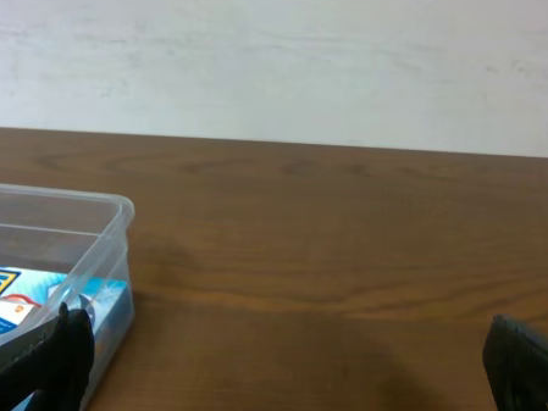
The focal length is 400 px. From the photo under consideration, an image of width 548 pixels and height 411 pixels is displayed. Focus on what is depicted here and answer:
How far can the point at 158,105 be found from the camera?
0.591 meters

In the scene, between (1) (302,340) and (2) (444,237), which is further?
(2) (444,237)

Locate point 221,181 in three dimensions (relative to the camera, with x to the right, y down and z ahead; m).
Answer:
(-0.066, -0.031, 0.507)

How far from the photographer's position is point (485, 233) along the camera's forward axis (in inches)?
16.68

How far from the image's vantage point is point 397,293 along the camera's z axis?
34.3cm

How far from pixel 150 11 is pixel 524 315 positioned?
21.63 inches

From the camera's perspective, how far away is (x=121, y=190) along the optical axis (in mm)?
478

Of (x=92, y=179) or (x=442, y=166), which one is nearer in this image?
(x=92, y=179)

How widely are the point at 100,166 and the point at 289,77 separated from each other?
28.5cm

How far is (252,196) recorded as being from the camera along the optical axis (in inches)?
18.68

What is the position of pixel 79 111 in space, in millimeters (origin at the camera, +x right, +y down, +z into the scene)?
(-292, -142, 603)

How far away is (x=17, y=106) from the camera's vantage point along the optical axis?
1.984ft

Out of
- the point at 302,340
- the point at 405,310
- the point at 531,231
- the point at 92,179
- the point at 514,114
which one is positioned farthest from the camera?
the point at 514,114

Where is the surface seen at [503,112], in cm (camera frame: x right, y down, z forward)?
(34.3, -13.8, 57.3)

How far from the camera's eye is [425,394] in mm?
263

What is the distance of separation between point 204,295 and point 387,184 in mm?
290

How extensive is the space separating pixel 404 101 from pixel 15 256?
50.9 cm

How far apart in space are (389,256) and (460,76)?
32.4 cm

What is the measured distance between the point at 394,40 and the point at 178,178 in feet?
1.129

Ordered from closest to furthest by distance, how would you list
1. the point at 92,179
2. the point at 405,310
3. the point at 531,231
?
1. the point at 405,310
2. the point at 531,231
3. the point at 92,179

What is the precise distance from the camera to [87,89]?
0.584 meters

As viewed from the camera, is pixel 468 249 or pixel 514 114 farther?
pixel 514 114

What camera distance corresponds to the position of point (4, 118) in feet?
2.024
